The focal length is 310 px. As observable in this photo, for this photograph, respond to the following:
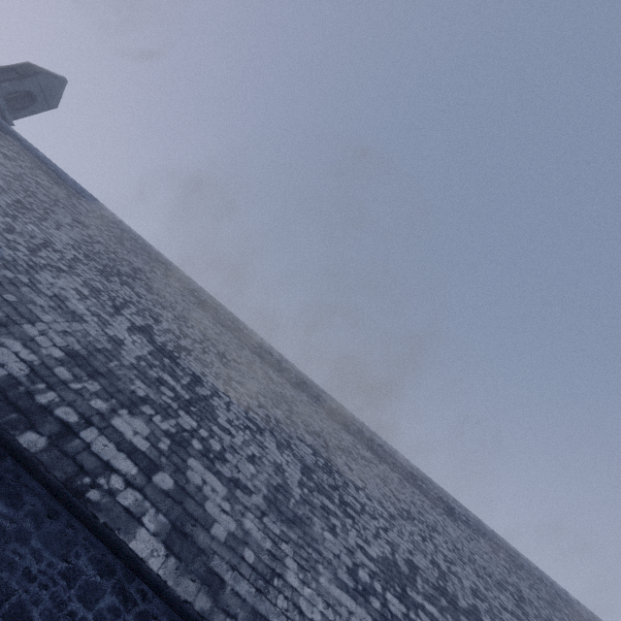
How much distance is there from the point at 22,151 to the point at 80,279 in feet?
31.3

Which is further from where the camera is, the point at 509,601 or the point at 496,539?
the point at 496,539

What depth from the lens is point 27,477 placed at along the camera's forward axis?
4.29 metres

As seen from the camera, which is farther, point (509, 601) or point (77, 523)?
point (509, 601)

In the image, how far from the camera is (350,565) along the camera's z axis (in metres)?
6.34

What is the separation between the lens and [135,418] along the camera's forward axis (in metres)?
5.81

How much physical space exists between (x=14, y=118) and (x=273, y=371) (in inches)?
720

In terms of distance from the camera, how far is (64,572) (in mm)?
3971

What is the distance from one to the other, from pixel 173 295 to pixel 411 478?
37.2ft

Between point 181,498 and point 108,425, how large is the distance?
1778 millimetres

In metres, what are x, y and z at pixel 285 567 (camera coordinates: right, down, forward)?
(-0.43, 4.43, 5.36)

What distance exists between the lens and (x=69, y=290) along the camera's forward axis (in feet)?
24.8

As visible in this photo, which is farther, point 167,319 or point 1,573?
point 167,319

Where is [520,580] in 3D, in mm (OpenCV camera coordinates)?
(7173, 9227, 10602)

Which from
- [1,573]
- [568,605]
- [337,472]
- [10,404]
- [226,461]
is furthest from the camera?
[568,605]

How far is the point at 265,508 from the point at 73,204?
42.6ft

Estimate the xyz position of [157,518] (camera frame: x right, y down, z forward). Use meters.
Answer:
(-2.28, 3.11, 4.64)

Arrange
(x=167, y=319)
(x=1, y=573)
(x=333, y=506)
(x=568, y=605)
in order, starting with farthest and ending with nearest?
(x=568, y=605)
(x=167, y=319)
(x=333, y=506)
(x=1, y=573)

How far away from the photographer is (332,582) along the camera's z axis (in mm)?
5699

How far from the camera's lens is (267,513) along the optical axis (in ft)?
19.9

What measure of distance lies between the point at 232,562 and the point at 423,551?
6.13 meters

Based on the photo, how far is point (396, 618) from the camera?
5945 millimetres

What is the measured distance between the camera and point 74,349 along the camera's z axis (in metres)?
6.21
